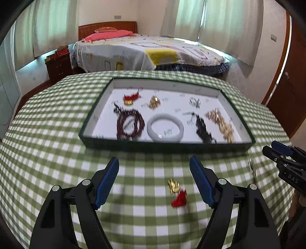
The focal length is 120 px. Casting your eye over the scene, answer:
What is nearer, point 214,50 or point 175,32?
point 214,50

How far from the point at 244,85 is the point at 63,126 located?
6.298 feet

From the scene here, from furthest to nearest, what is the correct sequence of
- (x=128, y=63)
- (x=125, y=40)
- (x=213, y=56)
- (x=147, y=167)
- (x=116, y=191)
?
(x=213, y=56)
(x=125, y=40)
(x=128, y=63)
(x=147, y=167)
(x=116, y=191)

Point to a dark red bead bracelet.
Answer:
[130,124]

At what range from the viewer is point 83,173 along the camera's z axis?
0.483ft

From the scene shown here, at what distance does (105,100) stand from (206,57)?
3.581ft

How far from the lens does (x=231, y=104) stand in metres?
0.27

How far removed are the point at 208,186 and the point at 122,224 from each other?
11.8cm

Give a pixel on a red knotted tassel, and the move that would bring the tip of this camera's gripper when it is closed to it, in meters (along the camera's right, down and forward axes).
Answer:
[180, 199], offset (0.034, 0.059, 0.001)

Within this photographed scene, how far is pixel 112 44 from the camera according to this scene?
63.0 cm

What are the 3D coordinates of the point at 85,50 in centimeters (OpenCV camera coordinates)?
(-82.7, -92.2, 99.0)

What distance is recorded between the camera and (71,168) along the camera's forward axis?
0.482ft

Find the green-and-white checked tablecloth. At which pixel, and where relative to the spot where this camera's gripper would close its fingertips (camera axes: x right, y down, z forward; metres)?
(57, 153), offset (-0.181, 0.012, 0.029)

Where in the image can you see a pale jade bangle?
[165, 128]

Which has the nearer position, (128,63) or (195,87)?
(195,87)

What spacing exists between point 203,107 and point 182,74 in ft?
0.87

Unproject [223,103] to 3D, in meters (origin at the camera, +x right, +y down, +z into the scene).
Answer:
(0.205, -0.072, 0.304)

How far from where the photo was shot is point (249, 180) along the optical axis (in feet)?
0.51

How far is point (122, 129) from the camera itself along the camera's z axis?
206 millimetres

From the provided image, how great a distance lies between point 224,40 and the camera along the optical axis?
1.03 m

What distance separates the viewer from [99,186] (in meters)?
0.07
